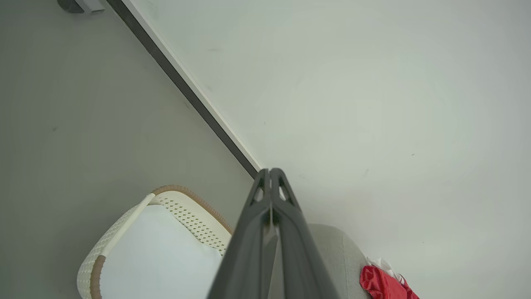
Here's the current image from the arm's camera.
Input: Let me know the depth of the clothing near (384, 286). Use cm. Answer in JSON.
Output: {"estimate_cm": 53.3}
Input: Let me know the depth of the basket near (182, 205). Use cm. Answer in JSON.
Output: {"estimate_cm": 44.6}
Input: Let me know the depth of the spot at pixel (125, 113). Use cm. Answer in JSON.
Output: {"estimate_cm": 51.7}
Input: Let me know the depth of the spot at pixel (57, 199). Use cm. Answer in JSON.
Output: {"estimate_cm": 35.4}
Input: Let me know the depth of the spot at pixel (445, 219). Use cm. Answer in JSON.
Output: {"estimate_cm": 83.7}
Input: Let me know the depth of the spot at pixel (326, 121). Use cm. Answer in JSON.
Output: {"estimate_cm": 67.8}
Input: The spot at pixel (408, 125) vs the spot at pixel (57, 65): is the first one nearer the camera? Answer in JSON.
Output: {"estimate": false}
Input: i need the depth for the spot at pixel (377, 144)
Use cm. Answer in JSON.
Output: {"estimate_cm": 69.2}
